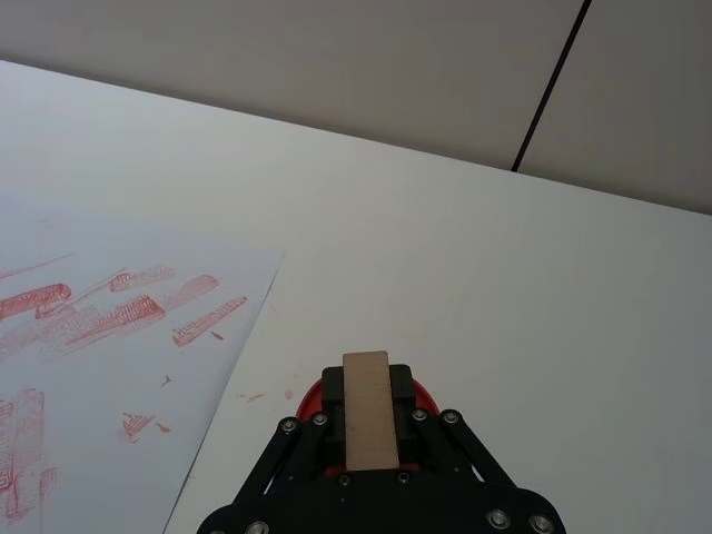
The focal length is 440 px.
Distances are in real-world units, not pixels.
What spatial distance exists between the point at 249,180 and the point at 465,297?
16.2cm

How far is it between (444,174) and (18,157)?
0.292 m

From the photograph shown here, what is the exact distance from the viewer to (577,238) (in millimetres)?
292

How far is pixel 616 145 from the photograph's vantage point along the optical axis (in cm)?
30.5

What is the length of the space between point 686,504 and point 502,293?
0.412 ft

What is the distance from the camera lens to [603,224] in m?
0.302

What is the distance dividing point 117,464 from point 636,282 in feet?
0.982

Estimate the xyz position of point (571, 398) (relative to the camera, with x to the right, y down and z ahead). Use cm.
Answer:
(10.9, 6.6, 21.8)

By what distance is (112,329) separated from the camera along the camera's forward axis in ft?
0.708

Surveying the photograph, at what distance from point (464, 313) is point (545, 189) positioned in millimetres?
134

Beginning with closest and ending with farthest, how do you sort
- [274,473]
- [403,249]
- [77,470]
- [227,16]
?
1. [274,473]
2. [77,470]
3. [403,249]
4. [227,16]

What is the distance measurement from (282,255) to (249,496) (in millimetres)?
163

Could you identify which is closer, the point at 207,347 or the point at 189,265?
the point at 207,347

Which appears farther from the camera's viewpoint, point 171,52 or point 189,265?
point 171,52

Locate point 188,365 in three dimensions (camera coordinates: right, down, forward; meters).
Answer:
(-0.079, 0.047, 0.208)

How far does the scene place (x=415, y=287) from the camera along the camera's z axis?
0.254 metres

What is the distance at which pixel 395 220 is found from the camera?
28.6cm

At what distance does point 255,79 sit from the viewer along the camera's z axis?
0.337 metres

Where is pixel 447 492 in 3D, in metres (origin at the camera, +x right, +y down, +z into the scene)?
(0.022, 0.054, 0.104)

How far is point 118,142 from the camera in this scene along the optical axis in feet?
1.020

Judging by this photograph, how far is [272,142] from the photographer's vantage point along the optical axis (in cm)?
32.6

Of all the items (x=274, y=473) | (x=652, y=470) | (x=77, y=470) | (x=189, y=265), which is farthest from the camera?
(x=189, y=265)

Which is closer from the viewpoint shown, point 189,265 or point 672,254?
point 189,265
